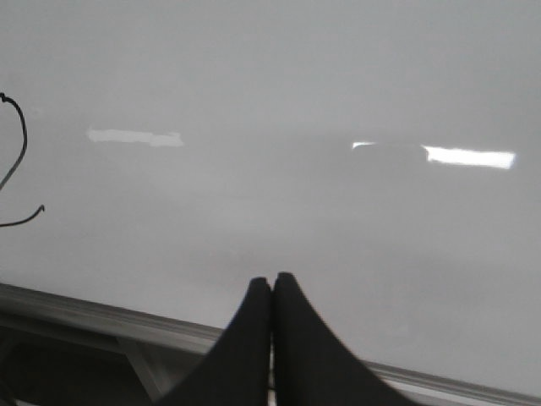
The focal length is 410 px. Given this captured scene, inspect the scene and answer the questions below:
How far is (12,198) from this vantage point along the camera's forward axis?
309 mm

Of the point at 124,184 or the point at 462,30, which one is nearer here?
the point at 462,30

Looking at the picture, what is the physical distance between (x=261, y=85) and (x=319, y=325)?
176 mm

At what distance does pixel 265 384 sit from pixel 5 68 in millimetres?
321

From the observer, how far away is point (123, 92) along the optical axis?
26.7 cm

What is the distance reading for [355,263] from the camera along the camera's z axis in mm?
239

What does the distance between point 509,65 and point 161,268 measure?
0.765 feet

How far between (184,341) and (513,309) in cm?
19.9

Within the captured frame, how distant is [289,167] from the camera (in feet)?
0.79

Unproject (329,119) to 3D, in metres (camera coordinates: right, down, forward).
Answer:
(0.030, -0.041, 0.228)

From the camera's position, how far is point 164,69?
255mm

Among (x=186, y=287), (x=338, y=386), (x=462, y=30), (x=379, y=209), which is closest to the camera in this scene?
(x=338, y=386)

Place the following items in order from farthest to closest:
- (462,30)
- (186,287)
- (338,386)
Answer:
1. (186,287)
2. (462,30)
3. (338,386)

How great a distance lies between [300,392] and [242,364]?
1.3cm

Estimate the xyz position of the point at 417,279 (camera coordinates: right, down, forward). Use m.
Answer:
(0.079, 0.047, 0.231)

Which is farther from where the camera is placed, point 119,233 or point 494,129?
point 119,233

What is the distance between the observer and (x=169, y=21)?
0.25 meters

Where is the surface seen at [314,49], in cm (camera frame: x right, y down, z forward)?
(2.2, -7.8, 22.4)

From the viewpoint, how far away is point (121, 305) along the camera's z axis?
0.967ft

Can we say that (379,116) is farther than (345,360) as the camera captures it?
Yes

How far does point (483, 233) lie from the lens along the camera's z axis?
21.6 cm

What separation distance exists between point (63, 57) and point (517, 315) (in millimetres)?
314

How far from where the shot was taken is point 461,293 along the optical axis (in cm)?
22.5
